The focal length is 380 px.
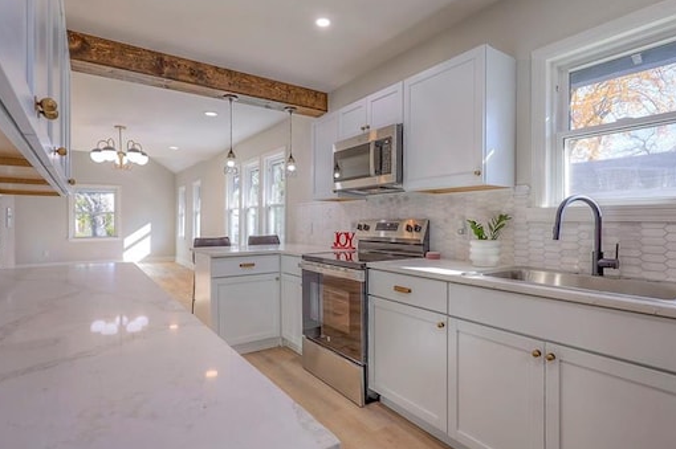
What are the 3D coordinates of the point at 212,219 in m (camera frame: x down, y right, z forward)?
(-0.12, -2.57, 7.80)

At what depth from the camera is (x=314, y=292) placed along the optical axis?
2851 millimetres

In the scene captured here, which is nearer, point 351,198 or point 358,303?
point 358,303

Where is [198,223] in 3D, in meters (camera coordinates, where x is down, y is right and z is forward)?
(-0.04, -3.22, 8.74)

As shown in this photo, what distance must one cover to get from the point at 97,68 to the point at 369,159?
86.8 inches

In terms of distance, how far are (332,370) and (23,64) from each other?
8.08 ft

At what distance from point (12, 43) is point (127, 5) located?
2410mm

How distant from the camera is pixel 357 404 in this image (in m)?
2.40

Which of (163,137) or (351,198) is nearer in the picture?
(351,198)

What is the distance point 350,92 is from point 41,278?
2.90 m

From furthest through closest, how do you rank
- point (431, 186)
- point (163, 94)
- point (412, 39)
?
1. point (163, 94)
2. point (412, 39)
3. point (431, 186)

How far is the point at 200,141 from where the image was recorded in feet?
21.6

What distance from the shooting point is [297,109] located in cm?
397

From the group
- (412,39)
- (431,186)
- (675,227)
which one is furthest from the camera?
(412,39)

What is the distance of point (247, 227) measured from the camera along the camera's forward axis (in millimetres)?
6350

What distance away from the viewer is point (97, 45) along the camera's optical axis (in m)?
2.81

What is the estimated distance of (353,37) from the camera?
282cm

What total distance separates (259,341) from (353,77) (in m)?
2.61

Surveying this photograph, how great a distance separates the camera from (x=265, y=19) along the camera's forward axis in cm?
256

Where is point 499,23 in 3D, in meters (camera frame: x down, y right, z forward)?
(-1.27, 1.02, 2.32)

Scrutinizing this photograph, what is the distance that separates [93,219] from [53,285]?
863cm

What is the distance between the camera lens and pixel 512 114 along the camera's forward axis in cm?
219
